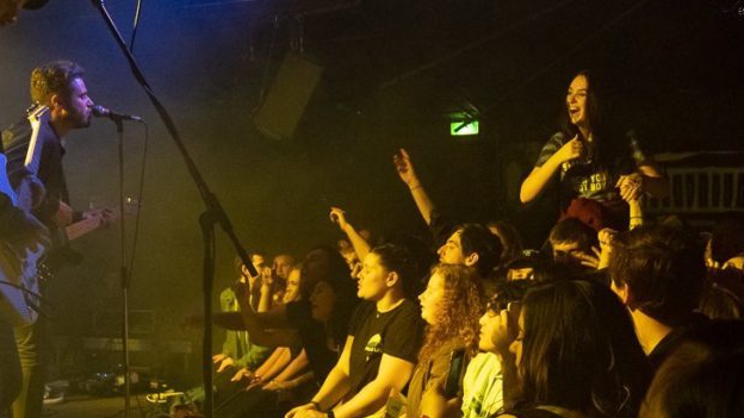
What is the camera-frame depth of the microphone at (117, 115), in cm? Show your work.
Opposite edges: (91, 109), (143, 123)
Actual span parallel to the image plane: about 30.6 cm
Apparent span = sqrt((143 - 91)^2 + (123 - 109)^2) = 54 px
Focal length: about 740 px
Depth = focal length * actual span / apparent span = 740 * 30.6 / 54 = 419.3 cm
